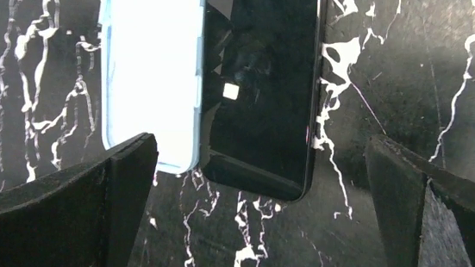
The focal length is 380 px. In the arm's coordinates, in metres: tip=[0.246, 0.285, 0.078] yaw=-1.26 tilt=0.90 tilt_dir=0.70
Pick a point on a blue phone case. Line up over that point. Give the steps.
Blue phone case: pixel (149, 43)
Going straight down, the gripper lands at: (306, 125)
Gap right in the image: about -0.109 m
Gap up in the image: about 0.048 m
Image right, in the arm's axes = (cos(yaw), sin(yaw)) = (cos(-1.26), sin(-1.26)) = (0.306, -0.952)
Image up, in the arm's axes = (-sin(yaw), cos(yaw)) = (0.952, 0.306)
Move = gap right * image right + gap up * image up = -0.109 * (0.306, -0.952) + 0.048 * (0.952, 0.306) = (0.012, 0.118) m
New position = tip + move = (0.246, 0.285) + (0.012, 0.118) = (0.258, 0.403) m
Distance to move = sqrt(0.012^2 + 0.118^2) = 0.119 m
Already lined up (within 0.02 m)? 0.119 >= 0.02, so no
